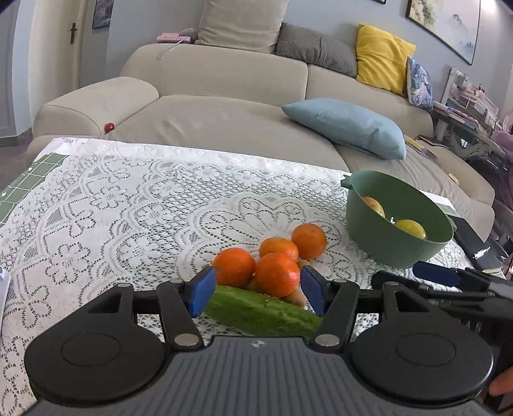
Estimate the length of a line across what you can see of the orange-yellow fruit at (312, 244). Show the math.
Actual size ≈ 4.6 cm
Endpoints: (302, 224), (318, 256)
Size in pixels = √((318 - 302)² + (256 - 224)²) = 36 px
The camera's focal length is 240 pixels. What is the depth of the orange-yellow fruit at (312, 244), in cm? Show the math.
Depth = focal length × actual size / size in pixels = 240 × 4.6 / 36 = 30.7 cm
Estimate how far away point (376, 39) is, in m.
1.021
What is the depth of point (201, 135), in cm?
59.7
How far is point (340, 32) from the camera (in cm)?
109.0
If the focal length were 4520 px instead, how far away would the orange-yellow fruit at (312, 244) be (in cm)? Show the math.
Depth = focal length × actual size / size in pixels = 4520 × 4.6 / 36 = 577.6 cm
